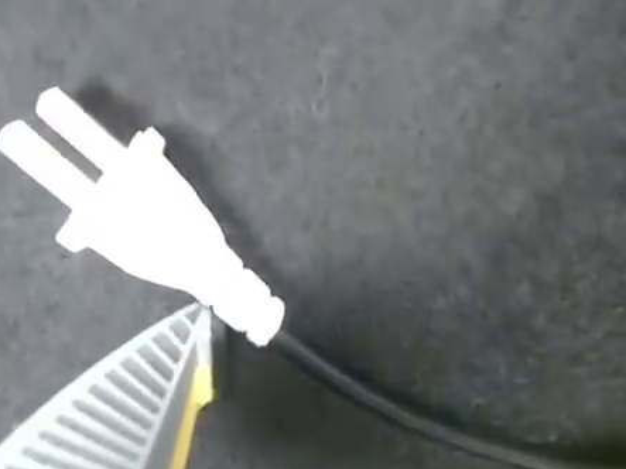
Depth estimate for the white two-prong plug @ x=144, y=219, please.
11.5 centimeters
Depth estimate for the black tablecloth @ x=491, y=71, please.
11.4 centimeters
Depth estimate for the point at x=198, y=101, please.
11.3 centimeters
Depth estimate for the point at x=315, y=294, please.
12.5 centimeters
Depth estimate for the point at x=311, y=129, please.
11.5 centimeters
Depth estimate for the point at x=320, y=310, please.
12.5 centimeters
